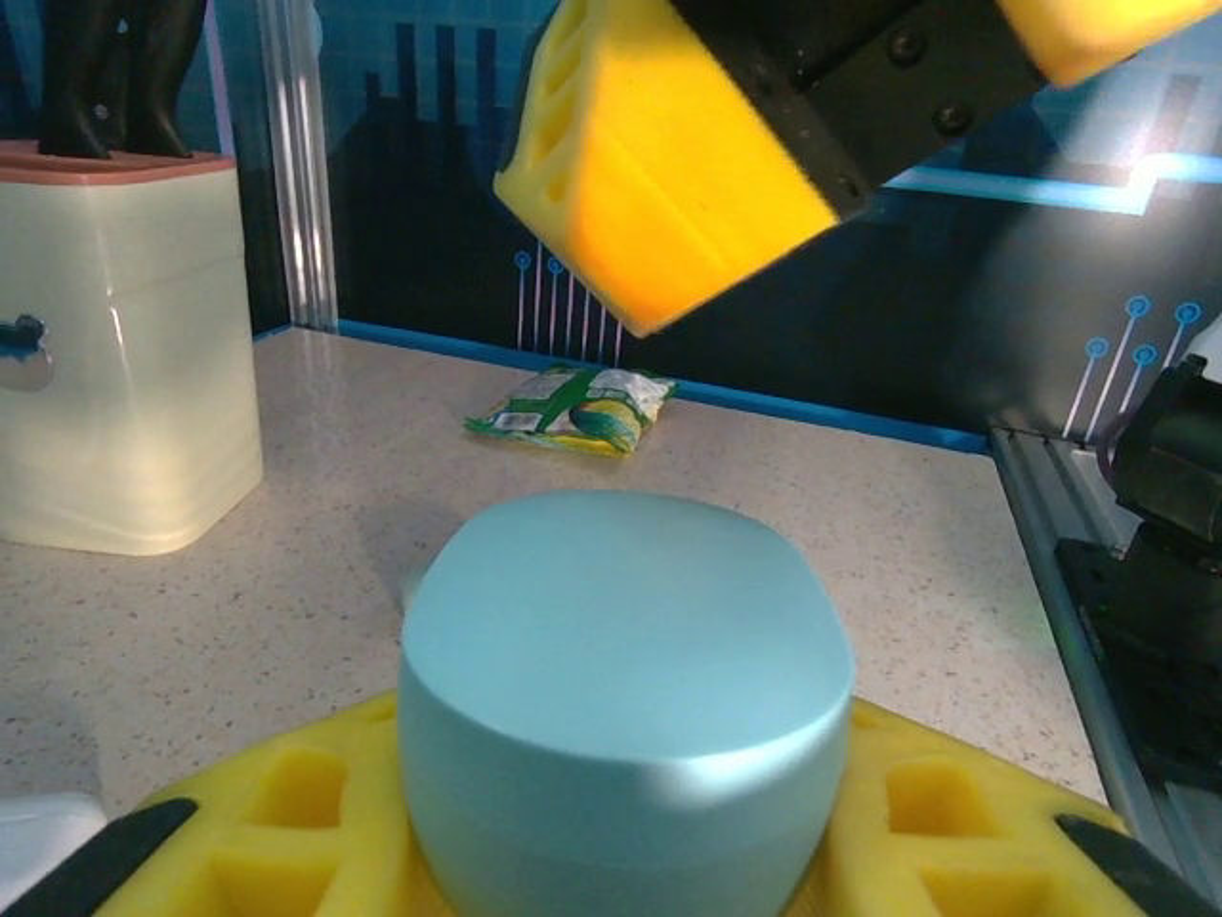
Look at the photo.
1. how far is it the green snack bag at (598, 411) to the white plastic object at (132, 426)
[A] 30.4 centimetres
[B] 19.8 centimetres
A
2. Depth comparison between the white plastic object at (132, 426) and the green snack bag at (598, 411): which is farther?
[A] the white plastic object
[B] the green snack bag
B
